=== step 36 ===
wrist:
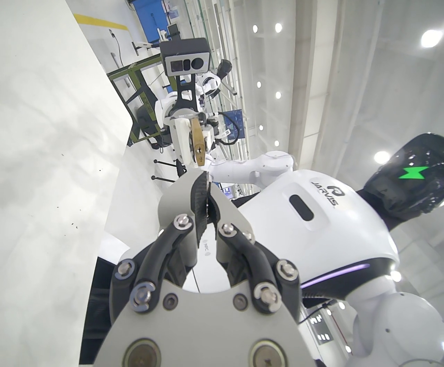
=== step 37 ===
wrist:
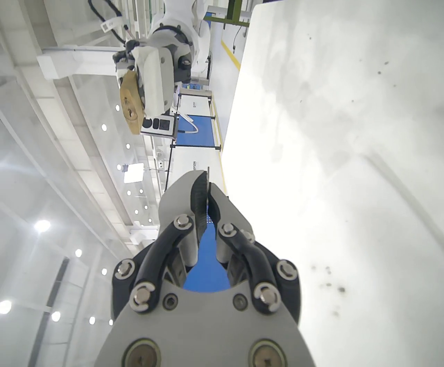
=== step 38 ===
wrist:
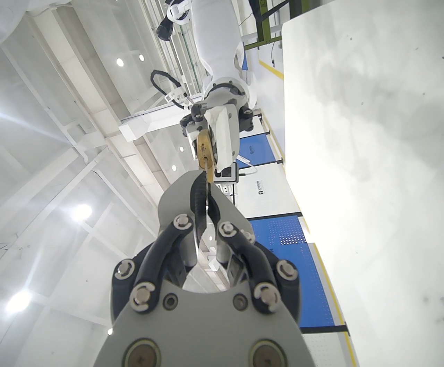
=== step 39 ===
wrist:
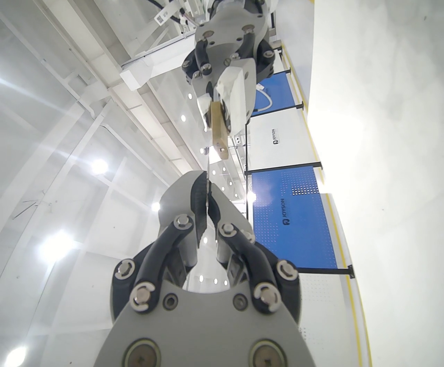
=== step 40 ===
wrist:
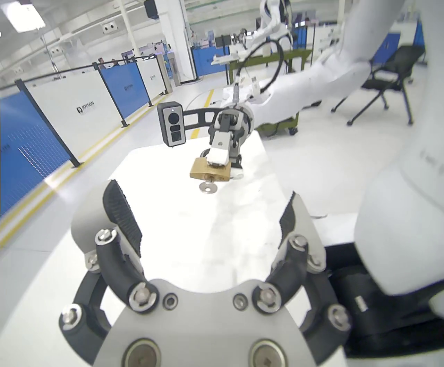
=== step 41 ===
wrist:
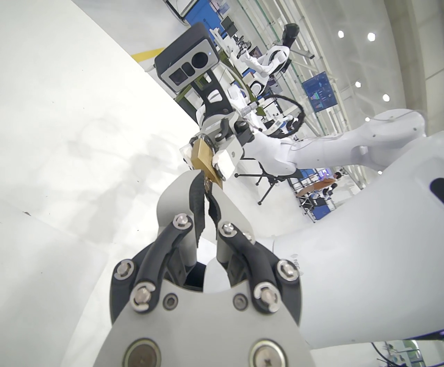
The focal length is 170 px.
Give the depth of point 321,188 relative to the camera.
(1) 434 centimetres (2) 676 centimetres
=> (1)
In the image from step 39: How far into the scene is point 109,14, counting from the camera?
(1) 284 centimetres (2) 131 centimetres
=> (1)
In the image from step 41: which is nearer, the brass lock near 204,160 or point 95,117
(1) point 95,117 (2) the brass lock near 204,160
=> (2)
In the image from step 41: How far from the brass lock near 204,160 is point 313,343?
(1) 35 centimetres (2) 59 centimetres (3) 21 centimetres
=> (1)
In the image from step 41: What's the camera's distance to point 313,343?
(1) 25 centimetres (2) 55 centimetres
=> (1)
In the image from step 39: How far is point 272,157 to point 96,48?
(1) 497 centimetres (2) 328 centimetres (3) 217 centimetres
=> (2)
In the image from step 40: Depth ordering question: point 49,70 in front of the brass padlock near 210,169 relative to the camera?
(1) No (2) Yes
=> (1)
